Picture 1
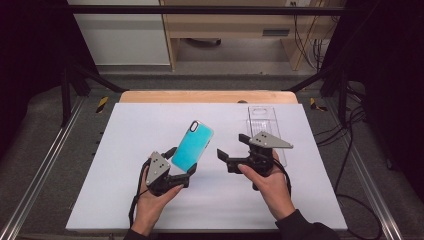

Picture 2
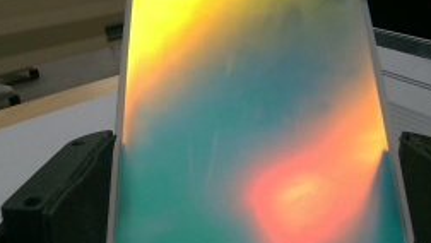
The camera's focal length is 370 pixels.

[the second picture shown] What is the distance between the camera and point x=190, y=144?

86 millimetres

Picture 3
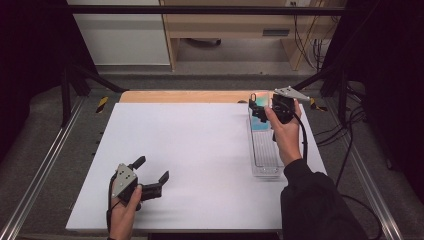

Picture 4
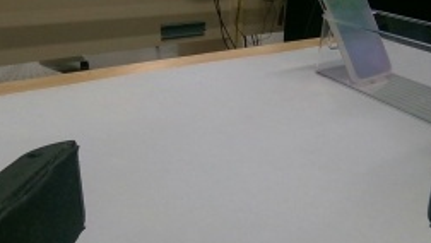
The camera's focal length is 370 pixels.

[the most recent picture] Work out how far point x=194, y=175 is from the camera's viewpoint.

273 millimetres

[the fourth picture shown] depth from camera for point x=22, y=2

1252 millimetres

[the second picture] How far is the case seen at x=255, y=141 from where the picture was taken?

86 millimetres

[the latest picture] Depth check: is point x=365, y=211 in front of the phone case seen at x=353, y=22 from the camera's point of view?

yes

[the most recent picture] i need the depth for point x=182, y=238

215 millimetres

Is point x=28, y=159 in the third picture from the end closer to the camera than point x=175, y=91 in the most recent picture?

yes

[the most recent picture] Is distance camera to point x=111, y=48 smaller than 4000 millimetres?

yes

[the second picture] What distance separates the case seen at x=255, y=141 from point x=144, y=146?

26 millimetres

